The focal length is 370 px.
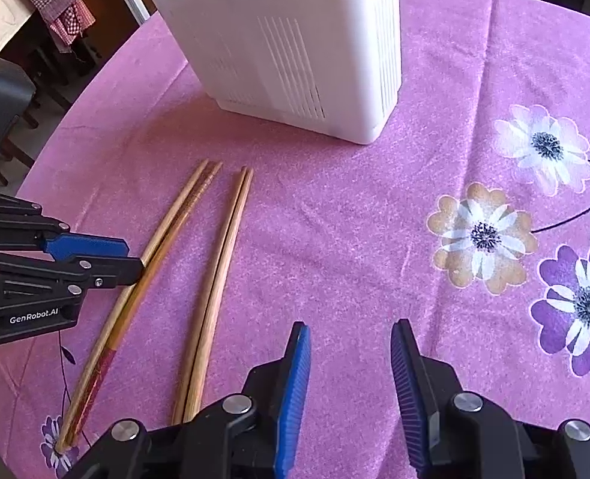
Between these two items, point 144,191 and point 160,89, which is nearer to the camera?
point 144,191

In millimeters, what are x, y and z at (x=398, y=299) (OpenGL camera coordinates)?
(52, -30, -181)

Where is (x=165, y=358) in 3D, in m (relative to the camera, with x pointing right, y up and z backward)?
(-0.078, -0.069, -0.201)

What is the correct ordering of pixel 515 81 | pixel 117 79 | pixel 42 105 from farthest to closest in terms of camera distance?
pixel 42 105 > pixel 117 79 > pixel 515 81

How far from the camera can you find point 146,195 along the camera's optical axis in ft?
0.85

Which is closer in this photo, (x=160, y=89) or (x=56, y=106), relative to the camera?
(x=160, y=89)

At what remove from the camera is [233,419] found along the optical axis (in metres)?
0.07

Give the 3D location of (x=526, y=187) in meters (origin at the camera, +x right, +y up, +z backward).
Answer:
(0.135, 0.032, -0.185)

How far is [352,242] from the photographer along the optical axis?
20.0 centimetres

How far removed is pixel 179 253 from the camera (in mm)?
228

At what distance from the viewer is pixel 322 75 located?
0.18 m

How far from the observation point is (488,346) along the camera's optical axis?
15.8 cm

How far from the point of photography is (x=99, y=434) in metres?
0.19

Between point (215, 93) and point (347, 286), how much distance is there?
16.7cm

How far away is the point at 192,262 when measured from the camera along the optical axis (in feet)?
0.73

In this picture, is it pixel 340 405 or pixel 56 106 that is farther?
pixel 56 106

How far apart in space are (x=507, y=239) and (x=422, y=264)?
2.00 inches

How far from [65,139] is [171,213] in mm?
212

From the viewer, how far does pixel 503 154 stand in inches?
7.78

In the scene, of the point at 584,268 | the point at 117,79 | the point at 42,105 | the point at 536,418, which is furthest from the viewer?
the point at 42,105

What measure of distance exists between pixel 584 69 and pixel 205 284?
331mm

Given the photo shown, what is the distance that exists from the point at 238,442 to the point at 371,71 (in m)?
0.17

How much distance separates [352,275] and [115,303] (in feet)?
0.49
